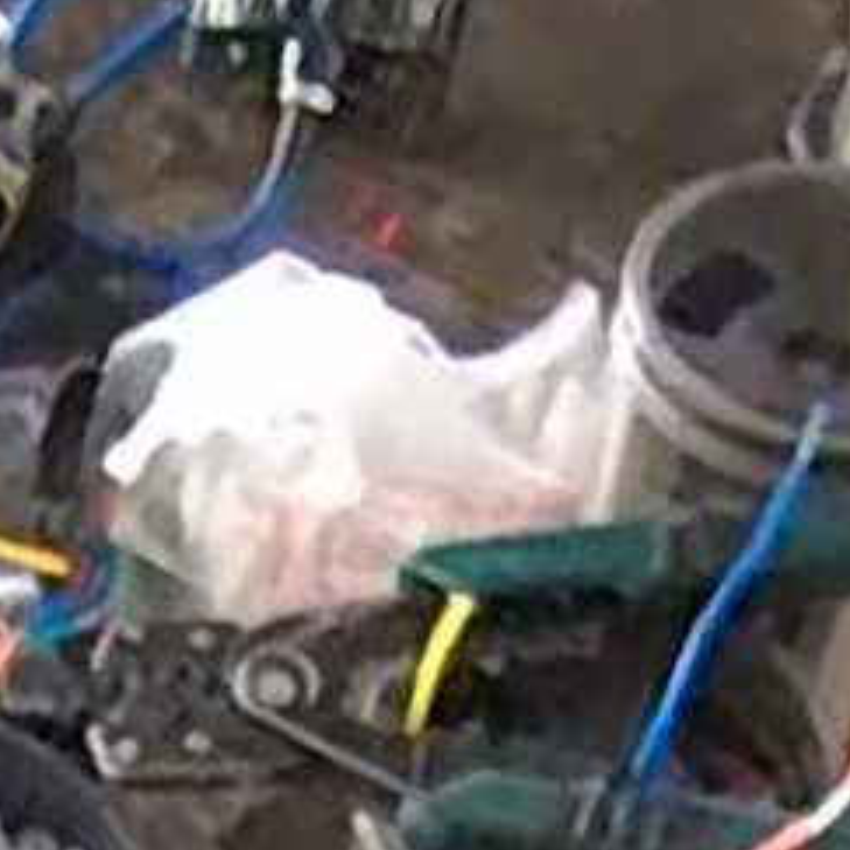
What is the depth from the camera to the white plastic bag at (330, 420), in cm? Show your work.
Opposite edges: (96, 506), (613, 341)
Real size across the line of sight ≈ 14.3 cm
Size in pixels = sqrt((613 - 96)^2 + (506 - 341)^2) = 543 px
Focal length ≈ 2630 px
Depth = focal length * real size / size in pixels = 2630 * 14.3 / 543 = 69.3 cm
